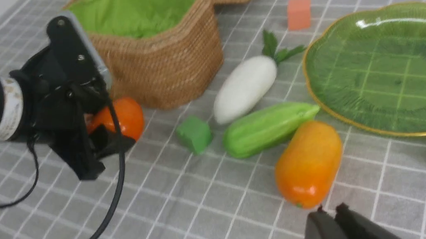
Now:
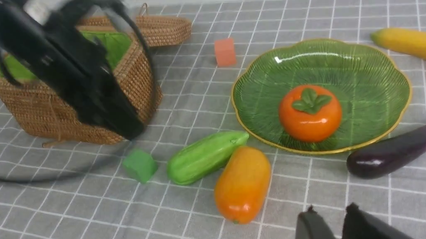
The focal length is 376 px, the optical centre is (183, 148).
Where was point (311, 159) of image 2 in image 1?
[390, 141]
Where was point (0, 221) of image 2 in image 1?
[51, 180]
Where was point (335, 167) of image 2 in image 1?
[418, 152]
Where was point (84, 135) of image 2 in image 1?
[138, 99]
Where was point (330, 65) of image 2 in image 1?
[422, 35]
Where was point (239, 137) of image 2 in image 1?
[307, 109]
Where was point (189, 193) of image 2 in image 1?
[245, 168]
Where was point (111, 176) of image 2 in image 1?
[163, 143]
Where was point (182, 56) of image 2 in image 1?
[249, 16]
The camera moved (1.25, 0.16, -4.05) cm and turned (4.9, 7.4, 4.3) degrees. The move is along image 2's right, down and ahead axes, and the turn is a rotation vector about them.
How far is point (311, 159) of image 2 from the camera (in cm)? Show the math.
Same point in image 1: (390, 141)
Lens distortion: small
With the camera's turn undone = (390, 141) rotated by (-4.9, -7.4, -4.3) degrees = (331, 160)
Parallax in x = 331 − 311 = 20 px
Pixels from centre = 331 − 183 = 148 px
Depth = (focal length × move right − pixels from centre × move ahead) ÷ parallax = (376 × 1.25 − 148 × (-4.05)) ÷ 20 = (470 − (-599.4)) ÷ 20 = 1069.4 ÷ 20 = 53.5 cm
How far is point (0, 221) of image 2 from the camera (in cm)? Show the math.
Same point in image 1: (51, 180)
Lens distortion: small
With the camera's turn undone = (51, 180) rotated by (-4.9, -7.4, -4.3) degrees = (-4, 228)
Parallax in y = 228 − 221 = 7 px, too small to triangulate
Estimated depth ≈ 58.6 cm
